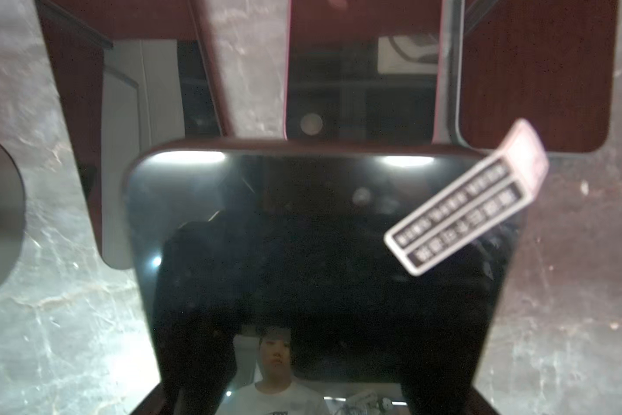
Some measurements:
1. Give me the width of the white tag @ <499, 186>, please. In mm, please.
about 10 millimetres
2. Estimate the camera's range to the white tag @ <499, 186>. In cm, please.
about 4.9 centimetres
